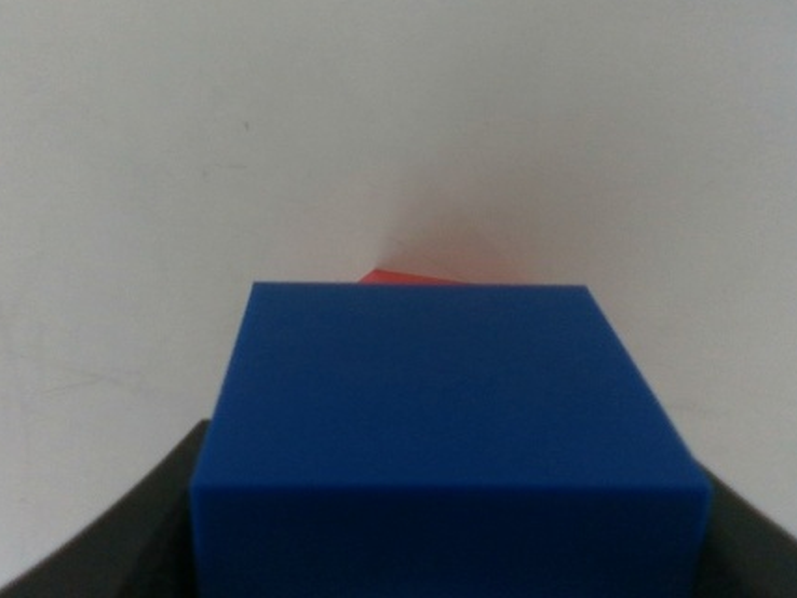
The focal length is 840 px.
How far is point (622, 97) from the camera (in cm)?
23.6
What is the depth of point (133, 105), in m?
0.238
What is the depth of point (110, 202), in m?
0.241
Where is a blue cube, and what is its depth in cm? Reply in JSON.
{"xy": [445, 421], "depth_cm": 11.3}
